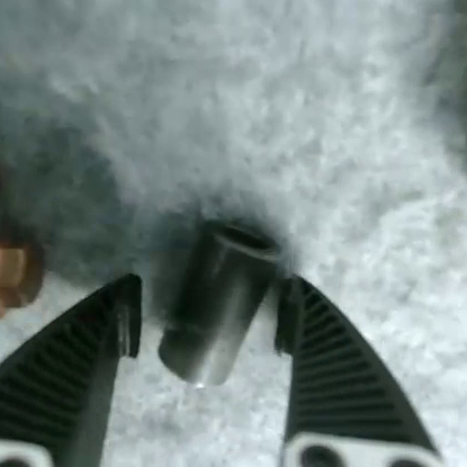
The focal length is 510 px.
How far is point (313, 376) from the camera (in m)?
0.092
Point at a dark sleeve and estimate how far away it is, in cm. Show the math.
Position in the image: (218, 266)
Endpoints: (181, 377), (253, 232)
Apparent size = sqrt((253 - 181)^2 + (377 - 232)^2) = 162 px
True size: about 3.6 cm
Distance = focal length * true size / apparent size = 510 * 3.6 / 162 = 11.3 cm
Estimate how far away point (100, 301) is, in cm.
10.8
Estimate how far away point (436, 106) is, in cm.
10.8
